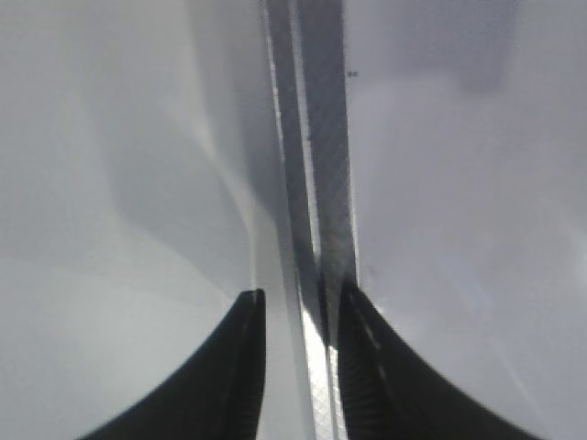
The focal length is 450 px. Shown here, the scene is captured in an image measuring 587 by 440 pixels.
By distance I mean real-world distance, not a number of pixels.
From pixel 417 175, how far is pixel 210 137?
0.061 metres

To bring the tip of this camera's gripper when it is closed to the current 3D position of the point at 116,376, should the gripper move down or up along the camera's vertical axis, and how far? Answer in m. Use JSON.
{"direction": "down", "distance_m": 0.027}

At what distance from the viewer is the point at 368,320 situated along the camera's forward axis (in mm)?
98

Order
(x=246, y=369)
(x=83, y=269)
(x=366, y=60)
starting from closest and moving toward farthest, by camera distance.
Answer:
1. (x=246, y=369)
2. (x=366, y=60)
3. (x=83, y=269)

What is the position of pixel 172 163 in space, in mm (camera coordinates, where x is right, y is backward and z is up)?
(-36, -136, 12)

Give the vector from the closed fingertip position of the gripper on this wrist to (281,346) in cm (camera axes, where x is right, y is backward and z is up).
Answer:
(-0.7, -3.7, -1.4)

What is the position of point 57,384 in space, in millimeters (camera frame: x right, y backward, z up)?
(-86, -166, -65)

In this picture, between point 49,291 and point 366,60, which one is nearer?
point 366,60

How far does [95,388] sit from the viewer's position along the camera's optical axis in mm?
168

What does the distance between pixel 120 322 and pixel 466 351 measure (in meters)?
0.121

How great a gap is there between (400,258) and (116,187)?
3.55 inches

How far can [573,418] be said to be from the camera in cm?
17.9

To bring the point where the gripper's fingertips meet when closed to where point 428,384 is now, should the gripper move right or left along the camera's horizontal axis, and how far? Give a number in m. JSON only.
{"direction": "right", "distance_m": 0.020}

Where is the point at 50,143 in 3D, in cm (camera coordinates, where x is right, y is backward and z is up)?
(-7.0, -13.2, 1.8)

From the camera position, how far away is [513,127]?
13.1 cm

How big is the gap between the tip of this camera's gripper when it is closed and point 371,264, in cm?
3.4

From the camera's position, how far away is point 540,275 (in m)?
0.150

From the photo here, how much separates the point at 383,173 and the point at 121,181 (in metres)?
0.079

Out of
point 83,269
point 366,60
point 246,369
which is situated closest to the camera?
point 246,369

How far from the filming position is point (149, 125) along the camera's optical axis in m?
0.132

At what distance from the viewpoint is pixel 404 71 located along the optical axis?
4.75 inches

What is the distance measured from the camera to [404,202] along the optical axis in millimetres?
133

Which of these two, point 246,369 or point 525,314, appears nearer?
point 246,369

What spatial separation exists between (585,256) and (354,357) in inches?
3.95

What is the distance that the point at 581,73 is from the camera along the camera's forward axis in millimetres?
126
